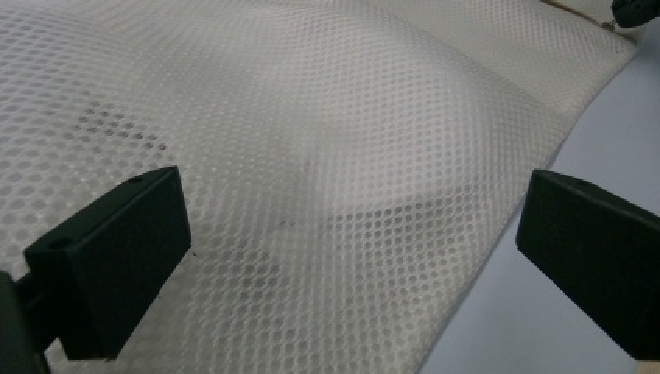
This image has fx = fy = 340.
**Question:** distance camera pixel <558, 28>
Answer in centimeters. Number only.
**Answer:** 25.4

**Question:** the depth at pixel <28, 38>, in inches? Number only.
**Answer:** 5.1

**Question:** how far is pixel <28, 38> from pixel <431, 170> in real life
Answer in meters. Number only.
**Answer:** 0.170

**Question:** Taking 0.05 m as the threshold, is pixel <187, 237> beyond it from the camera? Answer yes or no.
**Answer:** Yes

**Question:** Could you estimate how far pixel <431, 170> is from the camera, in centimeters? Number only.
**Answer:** 15.0

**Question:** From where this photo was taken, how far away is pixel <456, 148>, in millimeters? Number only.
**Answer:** 156

